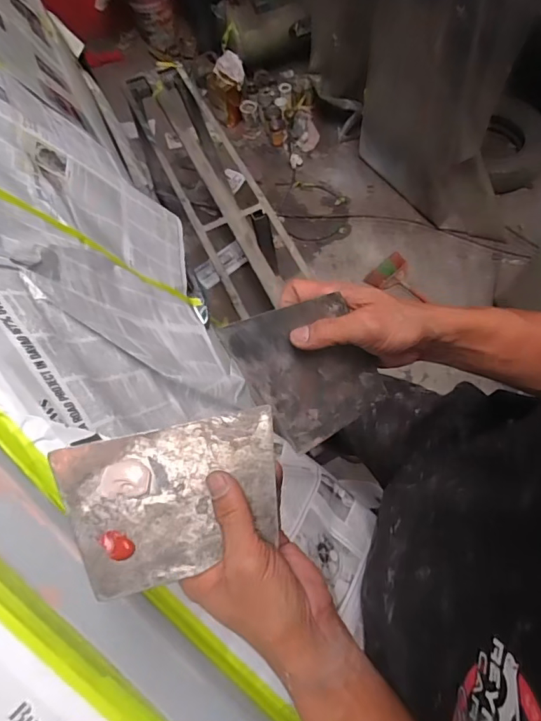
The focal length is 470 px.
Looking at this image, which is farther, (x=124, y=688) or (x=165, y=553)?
(x=124, y=688)

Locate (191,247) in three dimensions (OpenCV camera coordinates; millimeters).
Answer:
(-434, -640, 2695)

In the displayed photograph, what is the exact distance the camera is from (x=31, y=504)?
1.222ft

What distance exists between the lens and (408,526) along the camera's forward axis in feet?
1.29

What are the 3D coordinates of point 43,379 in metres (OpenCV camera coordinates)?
(-0.199, 0.016, 0.437)

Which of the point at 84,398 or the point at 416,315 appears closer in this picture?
the point at 416,315

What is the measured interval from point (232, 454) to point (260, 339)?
3.82 inches

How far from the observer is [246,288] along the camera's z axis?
254.8 cm

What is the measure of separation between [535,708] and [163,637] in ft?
0.98

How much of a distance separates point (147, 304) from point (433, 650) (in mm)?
681

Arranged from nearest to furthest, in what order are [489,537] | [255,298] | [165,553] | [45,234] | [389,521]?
[489,537] < [165,553] < [389,521] < [45,234] < [255,298]

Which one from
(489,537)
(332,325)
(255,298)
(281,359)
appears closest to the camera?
(489,537)

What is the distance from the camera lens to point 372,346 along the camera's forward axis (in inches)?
13.83

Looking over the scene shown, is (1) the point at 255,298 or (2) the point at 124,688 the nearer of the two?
(2) the point at 124,688

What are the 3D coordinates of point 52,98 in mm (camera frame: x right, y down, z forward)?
(-492, -598, 1120)

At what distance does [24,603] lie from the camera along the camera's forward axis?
36.6 cm

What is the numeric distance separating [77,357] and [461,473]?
15.40 inches

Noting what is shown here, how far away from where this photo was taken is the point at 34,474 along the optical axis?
15.17 inches

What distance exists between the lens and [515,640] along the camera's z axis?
21.6 centimetres

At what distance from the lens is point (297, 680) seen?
273 mm

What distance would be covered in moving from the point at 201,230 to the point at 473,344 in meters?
1.43

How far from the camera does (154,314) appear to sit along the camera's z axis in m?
0.83

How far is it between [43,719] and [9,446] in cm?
20.1
